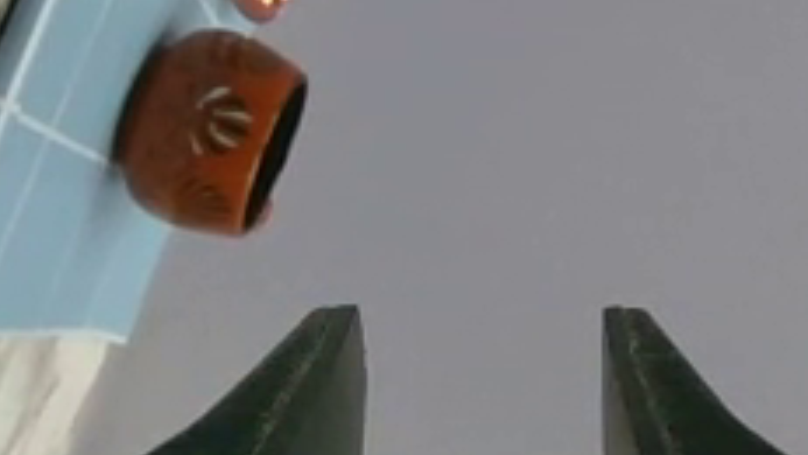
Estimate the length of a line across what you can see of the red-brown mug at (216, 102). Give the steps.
Real size ≈ 7.9 cm
Edges: (176, 225), (239, 36)
Size in the image = √((239 − 176)² + (225 − 36)²) = 199 px
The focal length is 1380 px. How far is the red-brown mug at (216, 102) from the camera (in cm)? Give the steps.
Depth = focal length × real size ÷ size in the image = 1380 × 7.9 ÷ 199 = 54.8 cm
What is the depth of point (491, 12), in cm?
74.2
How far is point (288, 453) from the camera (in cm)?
10.3
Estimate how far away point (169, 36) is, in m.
0.565
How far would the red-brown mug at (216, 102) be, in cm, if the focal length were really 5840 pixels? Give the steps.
Depth = focal length × real size ÷ size in the image = 5840 × 7.9 ÷ 199 = 231.8 cm
